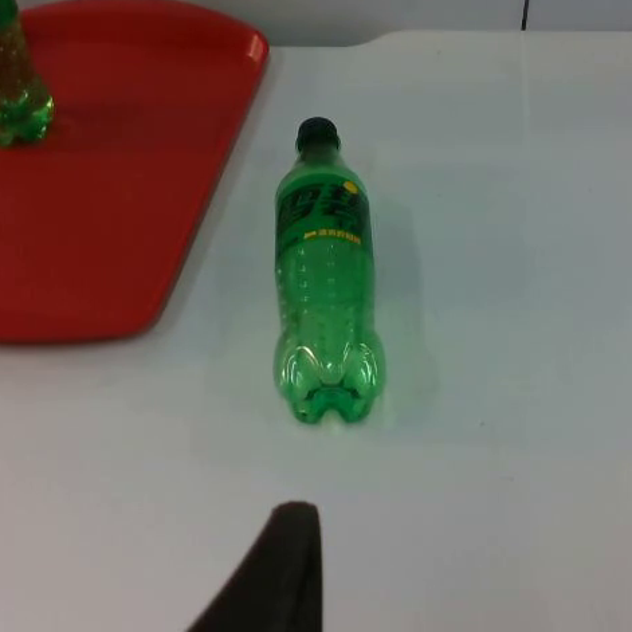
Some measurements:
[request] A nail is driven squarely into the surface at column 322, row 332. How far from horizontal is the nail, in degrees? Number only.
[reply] 84
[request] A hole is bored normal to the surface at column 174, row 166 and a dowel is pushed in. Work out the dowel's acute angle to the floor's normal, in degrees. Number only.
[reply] 0
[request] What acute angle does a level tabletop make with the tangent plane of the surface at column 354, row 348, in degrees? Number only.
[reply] 27
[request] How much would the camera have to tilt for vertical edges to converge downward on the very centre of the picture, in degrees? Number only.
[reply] 42
